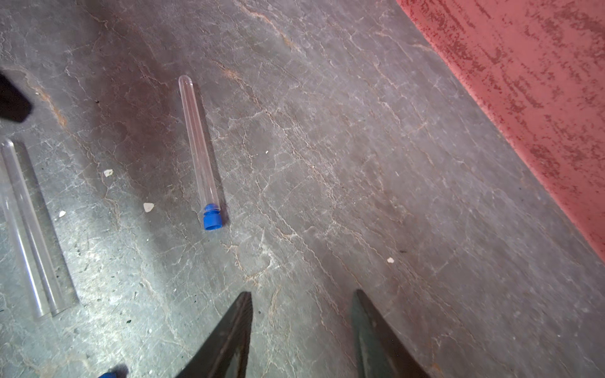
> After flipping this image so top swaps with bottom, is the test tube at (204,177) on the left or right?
left
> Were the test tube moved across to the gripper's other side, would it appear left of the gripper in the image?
no
